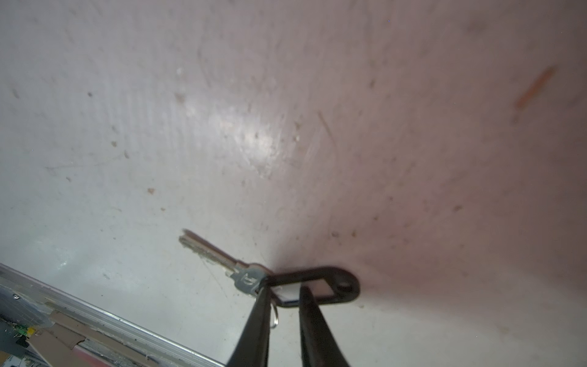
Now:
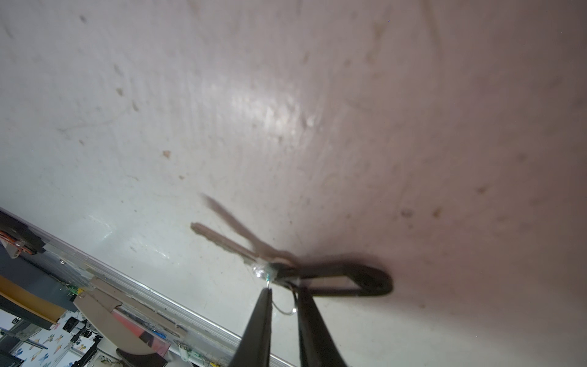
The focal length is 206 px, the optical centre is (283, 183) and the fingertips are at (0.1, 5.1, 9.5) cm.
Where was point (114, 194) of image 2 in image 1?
[94, 224]
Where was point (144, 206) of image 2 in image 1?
[124, 234]
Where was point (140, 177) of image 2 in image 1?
[124, 209]
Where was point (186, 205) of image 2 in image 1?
[165, 232]
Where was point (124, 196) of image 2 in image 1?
[105, 225]
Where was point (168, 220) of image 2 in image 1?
[147, 245]
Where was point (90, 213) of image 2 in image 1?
[63, 242]
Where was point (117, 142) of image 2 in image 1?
[105, 180]
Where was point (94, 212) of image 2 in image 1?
[68, 240]
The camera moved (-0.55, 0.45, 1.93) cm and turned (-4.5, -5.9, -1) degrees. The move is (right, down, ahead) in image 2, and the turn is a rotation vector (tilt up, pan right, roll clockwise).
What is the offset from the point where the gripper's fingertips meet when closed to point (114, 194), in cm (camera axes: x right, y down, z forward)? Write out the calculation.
Match in image 1: (94, 224)
Lens distortion: small
Without the rotation = (94, 224) rotated by (4.5, 5.9, 1) degrees = (131, 202)
Disparity in x = 131 - 114 = 17 px
Pixels from centre = 131 - 283 = -152 px
Depth = (focal length * move right - pixels from centre * move ahead) / disparity = (206 * (-0.55) - (-152) * 1.93) / 17 = (-113.3 - (-293.36)) / 17 = 180.06 / 17 = 10.6 cm
Right of the camera = (x - centre x) * depth / focal length = (114 - 283) * 10.6 / 206 = -8.7 cm
Down from the camera = (y - centre y) * depth / focal length = (194 - 183) * 10.6 / 206 = 0.6 cm
Offset = (right, down, depth) - fingertips = (-8.7, 0.6, 10.6) - (0.1, 5.1, 9.5) = (-8.8, -4.5, 1.1) cm
Would the fingertips close on that exact spot? no
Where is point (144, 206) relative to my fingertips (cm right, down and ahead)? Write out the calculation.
Match in image 1: (124, 234)
Lens distortion: small
Without the rotation = (124, 234) rotated by (4.5, 5.9, 1) degrees = (157, 212)
Disparity in x = 157 - 144 = 13 px
Pixels from centre = 157 - 283 = -126 px
Depth = (focal length * move right - pixels from centre * move ahead) / disparity = (206 * (-0.55) - (-126) * 1.93) / 13 = (-113.3 - (-243.18)) / 13 = 129.88 / 13 = 10.0 cm
Right of the camera = (x - centre x) * depth / focal length = (144 - 283) * 10.0 / 206 = -6.7 cm
Down from the camera = (y - centre y) * depth / focal length = (206 - 183) * 10.0 / 206 = 1.1 cm
Offset = (right, down, depth) - fingertips = (-6.7, 1.1, 10.0) - (0.1, 5.1, 9.5) = (-6.8, -4.0, 0.5) cm
Would the fingertips close on that exact spot? no
